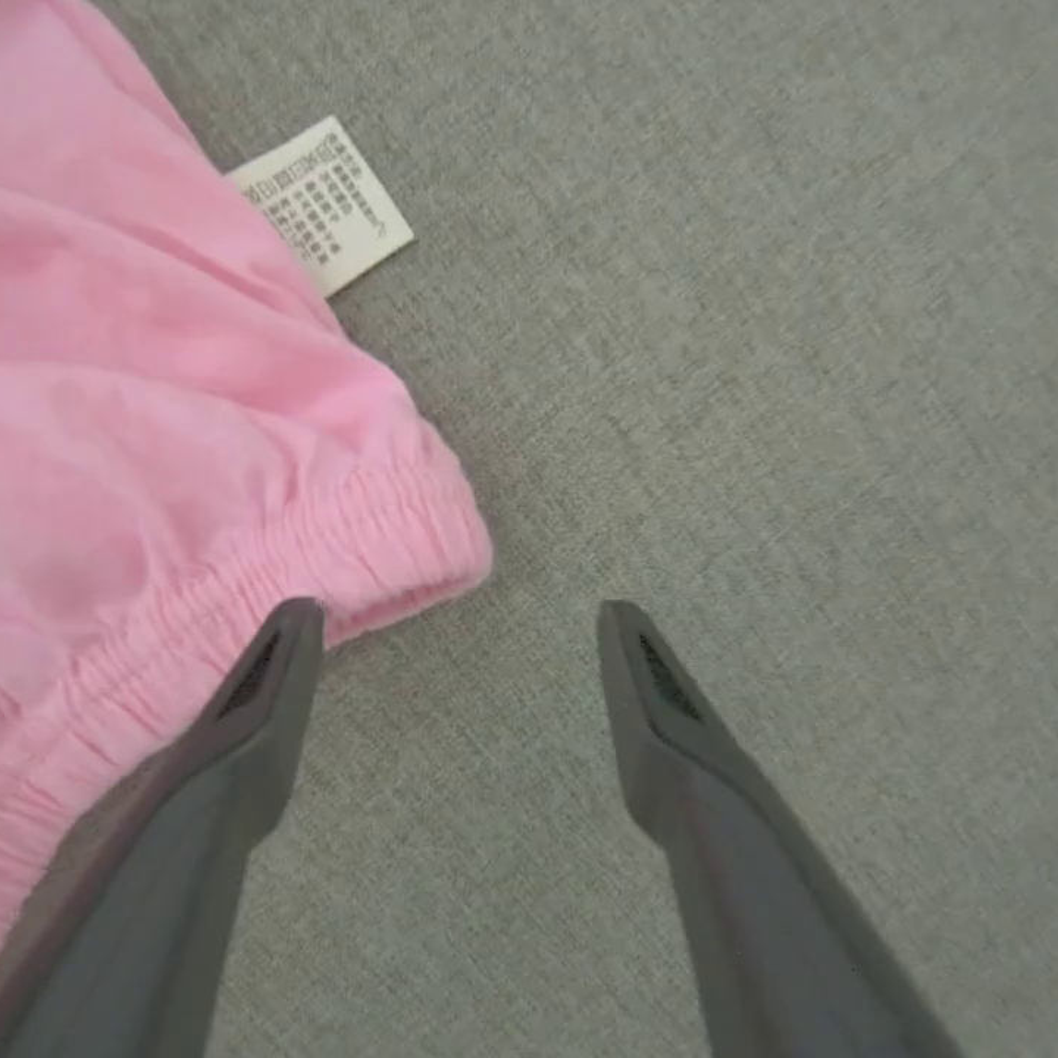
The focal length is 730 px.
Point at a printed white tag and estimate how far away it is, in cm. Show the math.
Pixel: (325, 207)
Endpoints: (281, 144), (367, 271)
Apparent size = sqrt((367 - 281)**2 + (271 - 144)**2) = 153 px
Real size ~ 2.7 cm
Depth = focal length * real size / apparent size = 730 * 2.7 / 153 = 12.9 cm
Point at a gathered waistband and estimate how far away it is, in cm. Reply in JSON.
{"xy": [390, 535], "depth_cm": 11.6}
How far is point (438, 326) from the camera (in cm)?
13.7
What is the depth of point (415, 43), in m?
0.135
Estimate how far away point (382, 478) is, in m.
0.116
